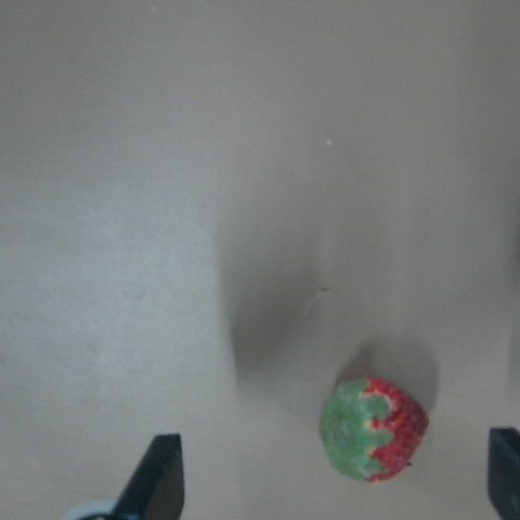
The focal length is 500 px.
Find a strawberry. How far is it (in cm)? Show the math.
Position in the image: (373, 427)
Opposite edges: (346, 475), (391, 384)
Size in the image = sqrt((391 - 346)**2 + (475 - 384)**2) = 102 px
Physical size ~ 3.4 cm
Distance from the camera = focal length * physical size / size in the image = 500 * 3.4 / 102 = 16.7 cm
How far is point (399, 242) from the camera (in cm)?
15.8
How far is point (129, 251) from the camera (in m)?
0.158
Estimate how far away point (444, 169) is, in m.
0.151
